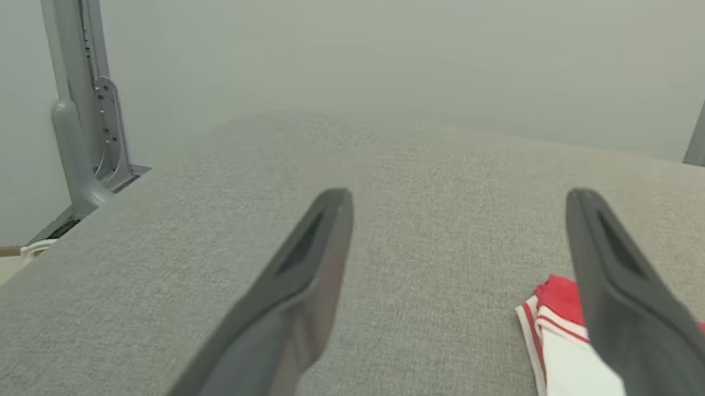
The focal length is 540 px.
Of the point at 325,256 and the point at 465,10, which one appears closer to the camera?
the point at 325,256

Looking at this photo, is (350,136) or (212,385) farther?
(350,136)

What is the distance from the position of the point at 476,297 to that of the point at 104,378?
194 mm

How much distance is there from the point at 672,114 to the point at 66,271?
0.794 metres

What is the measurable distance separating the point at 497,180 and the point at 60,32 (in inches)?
28.13

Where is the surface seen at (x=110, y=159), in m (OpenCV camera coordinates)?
(-0.419, -0.069, 1.006)

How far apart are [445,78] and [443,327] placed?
0.595 meters

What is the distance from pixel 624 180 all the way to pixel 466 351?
0.262 meters

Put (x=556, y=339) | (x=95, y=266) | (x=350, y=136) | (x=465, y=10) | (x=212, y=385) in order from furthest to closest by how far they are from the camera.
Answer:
1. (x=465, y=10)
2. (x=350, y=136)
3. (x=95, y=266)
4. (x=556, y=339)
5. (x=212, y=385)

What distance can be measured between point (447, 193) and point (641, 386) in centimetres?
34.7

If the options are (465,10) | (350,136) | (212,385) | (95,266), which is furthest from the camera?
(465,10)

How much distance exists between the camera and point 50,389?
0.272 metres

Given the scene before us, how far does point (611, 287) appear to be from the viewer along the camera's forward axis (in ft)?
0.251

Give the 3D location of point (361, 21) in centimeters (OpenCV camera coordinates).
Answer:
(1.4, -27.0, 81.4)

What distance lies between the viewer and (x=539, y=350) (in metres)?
0.276

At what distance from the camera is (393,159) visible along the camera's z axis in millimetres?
464

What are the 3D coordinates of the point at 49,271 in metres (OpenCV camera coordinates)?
(-0.183, 0.045, 0.358)

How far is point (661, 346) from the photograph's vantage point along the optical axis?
67mm

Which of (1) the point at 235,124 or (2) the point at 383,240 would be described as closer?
(2) the point at 383,240

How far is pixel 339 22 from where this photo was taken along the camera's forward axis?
0.824 metres

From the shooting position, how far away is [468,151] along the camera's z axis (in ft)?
1.593

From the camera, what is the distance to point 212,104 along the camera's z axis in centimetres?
95.1

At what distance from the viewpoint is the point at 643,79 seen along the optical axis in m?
0.741
